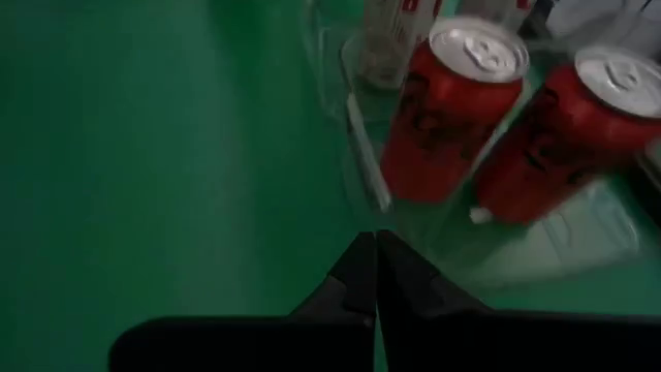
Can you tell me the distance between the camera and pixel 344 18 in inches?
15.85

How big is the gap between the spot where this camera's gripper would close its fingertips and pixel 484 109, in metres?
0.115

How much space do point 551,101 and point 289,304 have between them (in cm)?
19.8

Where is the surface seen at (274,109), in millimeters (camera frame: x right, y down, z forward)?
(-55, -74, 313)

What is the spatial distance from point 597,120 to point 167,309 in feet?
0.882

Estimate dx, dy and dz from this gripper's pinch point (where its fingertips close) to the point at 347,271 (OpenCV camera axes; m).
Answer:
(-0.007, 0.000, -0.032)

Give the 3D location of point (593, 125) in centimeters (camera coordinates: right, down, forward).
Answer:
(13.5, -3.3, 17.4)

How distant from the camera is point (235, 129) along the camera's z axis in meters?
0.296

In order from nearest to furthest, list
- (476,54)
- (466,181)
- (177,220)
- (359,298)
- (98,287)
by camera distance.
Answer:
(359,298)
(476,54)
(98,287)
(177,220)
(466,181)

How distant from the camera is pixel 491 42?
177 millimetres

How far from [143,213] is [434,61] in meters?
0.221

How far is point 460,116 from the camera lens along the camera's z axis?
183 mm

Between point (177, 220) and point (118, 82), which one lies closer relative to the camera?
point (177, 220)

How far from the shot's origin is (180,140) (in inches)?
11.19

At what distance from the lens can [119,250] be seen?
0.230 m

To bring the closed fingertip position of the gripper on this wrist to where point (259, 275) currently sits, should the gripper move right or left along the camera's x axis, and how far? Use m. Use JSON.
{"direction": "left", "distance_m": 0.061}

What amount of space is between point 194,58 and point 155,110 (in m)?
0.077

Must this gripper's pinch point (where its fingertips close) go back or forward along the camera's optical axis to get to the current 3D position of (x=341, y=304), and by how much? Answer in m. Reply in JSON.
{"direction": "back", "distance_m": 0.047}

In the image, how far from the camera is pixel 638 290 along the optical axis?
24.9 centimetres

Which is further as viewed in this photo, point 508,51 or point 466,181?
point 466,181

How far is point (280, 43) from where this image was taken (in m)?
0.366

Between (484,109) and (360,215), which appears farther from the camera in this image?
(360,215)

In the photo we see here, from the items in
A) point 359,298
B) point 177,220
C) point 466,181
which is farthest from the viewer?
point 466,181

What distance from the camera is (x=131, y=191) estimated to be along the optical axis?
25.4cm

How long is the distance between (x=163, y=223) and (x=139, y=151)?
0.073m

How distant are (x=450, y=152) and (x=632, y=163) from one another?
0.720 feet

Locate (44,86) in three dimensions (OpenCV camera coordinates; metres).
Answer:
(-0.262, -0.093, 0.303)
